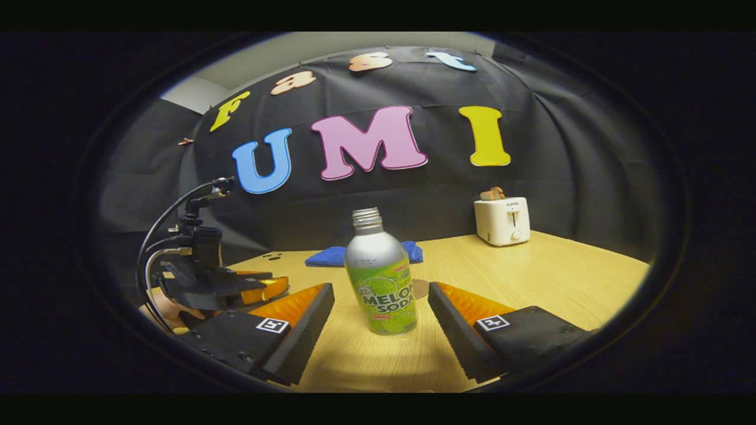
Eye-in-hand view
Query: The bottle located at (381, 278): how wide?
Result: ~0.061 m.
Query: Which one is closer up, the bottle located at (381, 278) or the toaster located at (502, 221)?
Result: The bottle.
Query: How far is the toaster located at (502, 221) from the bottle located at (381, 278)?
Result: ~0.448 m.
